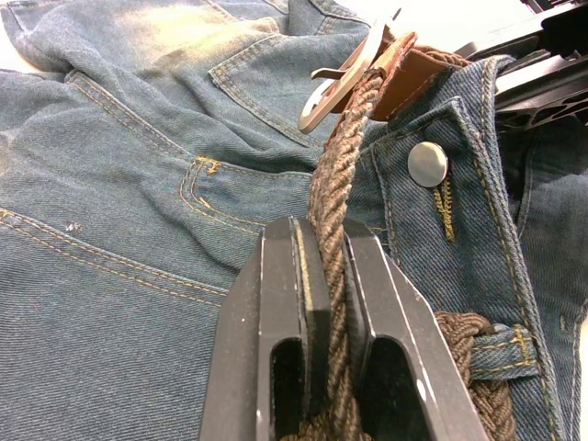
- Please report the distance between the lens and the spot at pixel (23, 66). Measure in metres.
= 0.300
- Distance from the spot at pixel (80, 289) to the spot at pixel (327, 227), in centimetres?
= 14.6
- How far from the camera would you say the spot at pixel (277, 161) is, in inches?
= 9.0
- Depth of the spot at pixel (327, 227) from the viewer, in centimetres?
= 7.3
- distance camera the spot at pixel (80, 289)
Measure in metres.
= 0.168
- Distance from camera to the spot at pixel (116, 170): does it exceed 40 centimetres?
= no
